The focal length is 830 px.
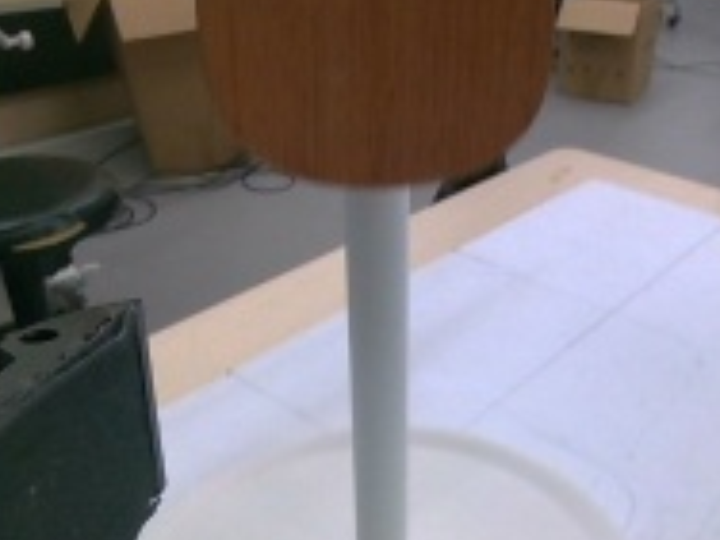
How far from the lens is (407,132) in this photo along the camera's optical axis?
19.3 cm

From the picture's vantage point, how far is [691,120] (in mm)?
2815

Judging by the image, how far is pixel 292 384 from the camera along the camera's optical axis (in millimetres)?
462

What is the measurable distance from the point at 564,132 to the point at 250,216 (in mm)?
1147

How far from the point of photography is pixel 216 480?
1.247 ft

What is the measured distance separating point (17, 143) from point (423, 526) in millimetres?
2583

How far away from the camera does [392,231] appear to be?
24.0cm

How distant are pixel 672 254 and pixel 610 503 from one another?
27.5cm

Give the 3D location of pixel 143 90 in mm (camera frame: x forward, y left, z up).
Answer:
(2284, 556, 471)

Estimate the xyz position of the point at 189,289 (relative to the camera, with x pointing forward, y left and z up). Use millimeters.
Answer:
(1856, 359, -42)

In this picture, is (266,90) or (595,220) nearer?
(266,90)

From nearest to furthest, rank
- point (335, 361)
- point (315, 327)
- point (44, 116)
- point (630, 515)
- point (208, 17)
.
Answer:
1. point (208, 17)
2. point (630, 515)
3. point (335, 361)
4. point (315, 327)
5. point (44, 116)

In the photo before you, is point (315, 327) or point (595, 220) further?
point (595, 220)

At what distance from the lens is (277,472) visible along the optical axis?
38.3 cm

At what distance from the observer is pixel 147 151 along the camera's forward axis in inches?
94.94

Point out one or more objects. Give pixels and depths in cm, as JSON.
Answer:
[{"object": "spatula blade", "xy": [377, 5], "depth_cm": 18.1}, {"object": "pole", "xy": [381, 407], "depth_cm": 26.7}]

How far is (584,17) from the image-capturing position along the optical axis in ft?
9.559

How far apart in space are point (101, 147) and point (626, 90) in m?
1.803
